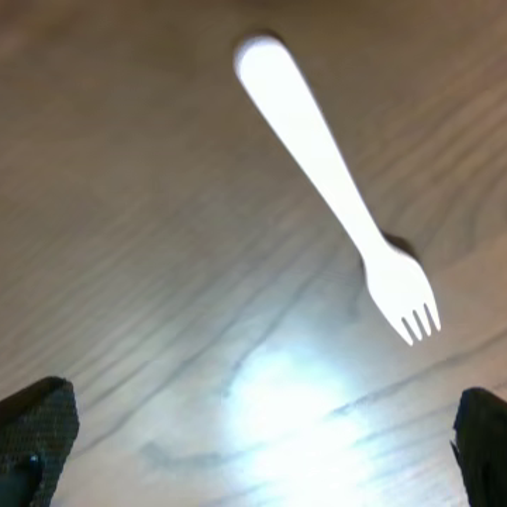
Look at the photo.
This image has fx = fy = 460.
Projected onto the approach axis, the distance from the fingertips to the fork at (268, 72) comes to 5 inches.
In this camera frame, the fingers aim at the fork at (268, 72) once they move up.
